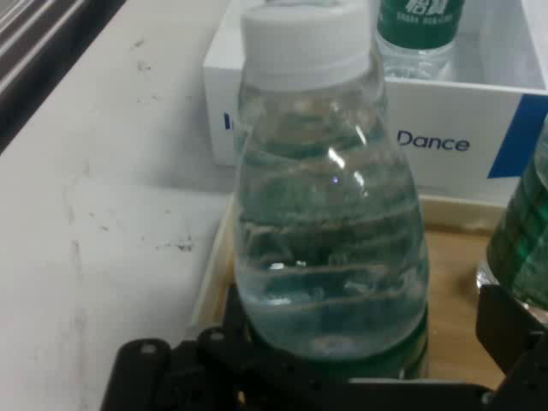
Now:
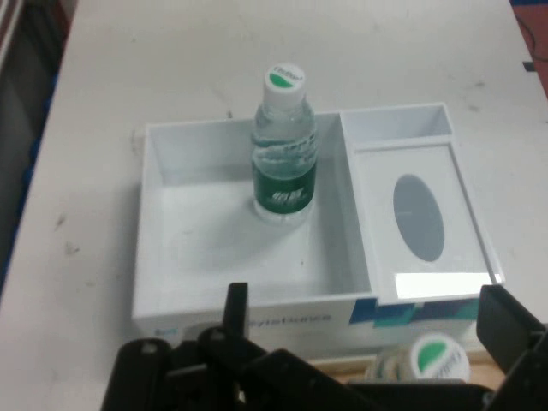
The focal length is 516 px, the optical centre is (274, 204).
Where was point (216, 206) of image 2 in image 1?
hidden
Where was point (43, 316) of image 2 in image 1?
[90, 115]
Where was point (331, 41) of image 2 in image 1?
out of view
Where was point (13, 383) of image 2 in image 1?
[31, 166]
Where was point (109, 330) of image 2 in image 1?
[162, 140]
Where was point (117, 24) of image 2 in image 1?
out of view
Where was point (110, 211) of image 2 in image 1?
[195, 45]
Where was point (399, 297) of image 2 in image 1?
out of view
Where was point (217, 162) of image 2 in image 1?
hidden
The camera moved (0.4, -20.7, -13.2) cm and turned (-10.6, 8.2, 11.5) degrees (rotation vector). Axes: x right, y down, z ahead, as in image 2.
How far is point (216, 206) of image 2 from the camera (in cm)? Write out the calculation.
In image 1: hidden, so can't triangulate
Depth ≈ 54.5 cm
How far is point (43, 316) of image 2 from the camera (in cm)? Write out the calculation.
In image 1: (90, 115)
Lens distortion: small
Corrected for the turn = (90, 115) rotated by (10.6, -8.2, -11.5) degrees = (-35, 55)
Shift in y = 55 - 316 = -261 px
Pixels from centre = 55 - 204 = -149 px
Depth = (focal length · move down - pixels from centre · move ahead) / shift = (516 · (-20.7) - (-149) · (-13.2)) / (-261) = (-10681.2 - 1966.8) / (-261) = -12648 / (-261) = 48.5 cm
